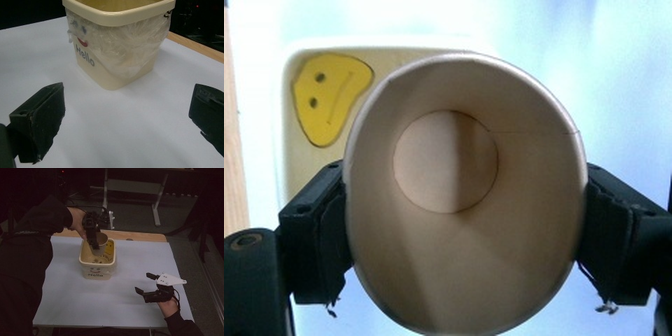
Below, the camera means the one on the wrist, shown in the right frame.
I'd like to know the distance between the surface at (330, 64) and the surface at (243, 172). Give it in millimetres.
250 millimetres.
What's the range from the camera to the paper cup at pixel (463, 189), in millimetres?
147 millimetres.
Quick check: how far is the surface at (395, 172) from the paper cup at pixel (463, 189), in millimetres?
34 millimetres.
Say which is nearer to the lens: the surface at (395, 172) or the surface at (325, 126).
The surface at (395, 172).
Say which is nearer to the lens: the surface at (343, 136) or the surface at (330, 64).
The surface at (330, 64).
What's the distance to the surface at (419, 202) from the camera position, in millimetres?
149 millimetres.
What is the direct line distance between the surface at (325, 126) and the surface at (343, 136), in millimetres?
26 millimetres.
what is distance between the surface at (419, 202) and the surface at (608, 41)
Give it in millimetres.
295 millimetres.
